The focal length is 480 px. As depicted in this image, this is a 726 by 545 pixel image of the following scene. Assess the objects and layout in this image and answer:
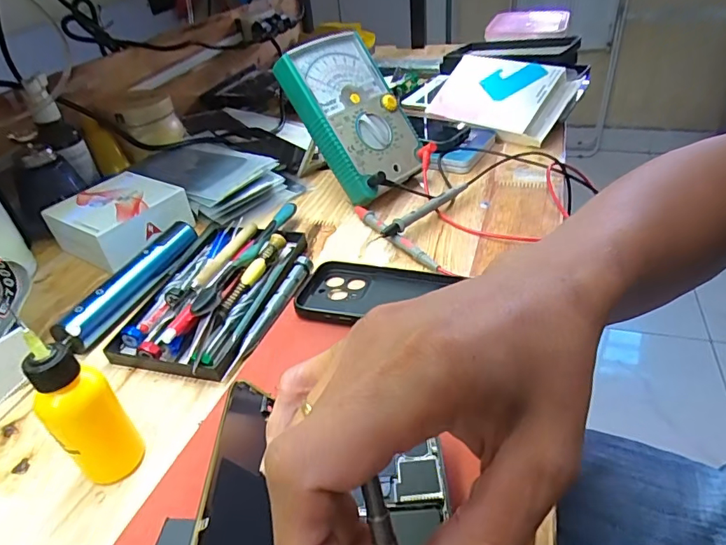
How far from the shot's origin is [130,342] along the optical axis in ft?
1.218

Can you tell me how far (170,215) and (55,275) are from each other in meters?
0.123

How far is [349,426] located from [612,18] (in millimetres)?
2601

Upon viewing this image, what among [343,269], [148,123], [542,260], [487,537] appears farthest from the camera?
[148,123]

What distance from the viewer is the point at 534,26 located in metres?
0.896

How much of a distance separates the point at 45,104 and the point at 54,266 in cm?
18.5

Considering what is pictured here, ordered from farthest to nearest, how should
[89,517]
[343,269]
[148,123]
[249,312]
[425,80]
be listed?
[425,80] > [148,123] > [343,269] > [249,312] > [89,517]

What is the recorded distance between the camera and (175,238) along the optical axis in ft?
1.500

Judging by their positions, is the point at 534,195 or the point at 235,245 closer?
the point at 235,245

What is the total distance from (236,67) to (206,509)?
3.030 ft

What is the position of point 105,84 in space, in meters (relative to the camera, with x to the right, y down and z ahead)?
(-0.335, -0.245, 0.628)

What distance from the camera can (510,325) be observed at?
0.476ft

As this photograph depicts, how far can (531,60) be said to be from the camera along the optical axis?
2.030 ft

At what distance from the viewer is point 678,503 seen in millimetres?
357

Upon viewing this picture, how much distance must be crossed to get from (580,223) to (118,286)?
35.2 centimetres

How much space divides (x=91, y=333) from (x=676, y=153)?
43.3cm

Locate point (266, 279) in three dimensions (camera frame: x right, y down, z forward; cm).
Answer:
(-8.5, 0.6, 42.3)

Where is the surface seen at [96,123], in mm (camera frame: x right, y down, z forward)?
(-321, -179, 582)

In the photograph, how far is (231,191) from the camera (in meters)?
0.490

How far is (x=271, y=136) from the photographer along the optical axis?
66.2 centimetres

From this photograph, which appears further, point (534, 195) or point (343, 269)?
point (534, 195)

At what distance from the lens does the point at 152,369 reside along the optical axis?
14.02 inches

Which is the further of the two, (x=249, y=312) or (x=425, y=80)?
(x=425, y=80)
